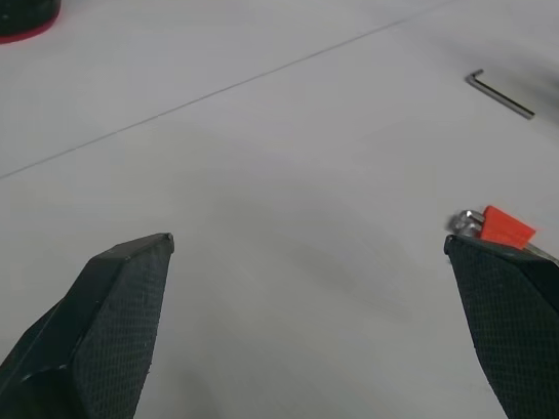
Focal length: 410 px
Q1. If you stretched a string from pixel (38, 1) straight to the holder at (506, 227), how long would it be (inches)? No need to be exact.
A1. 14 in or so.

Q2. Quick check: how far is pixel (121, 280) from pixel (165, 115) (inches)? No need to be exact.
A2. Estimated: 9 in.

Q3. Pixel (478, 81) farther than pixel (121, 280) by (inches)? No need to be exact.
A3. Around 12 in deeper.

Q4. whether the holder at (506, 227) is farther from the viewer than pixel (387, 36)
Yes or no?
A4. No

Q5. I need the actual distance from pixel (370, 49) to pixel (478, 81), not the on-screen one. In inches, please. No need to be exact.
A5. It comes to 4 in.

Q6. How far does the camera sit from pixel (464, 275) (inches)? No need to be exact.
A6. Pixel (464, 275) sits about 4 in away.

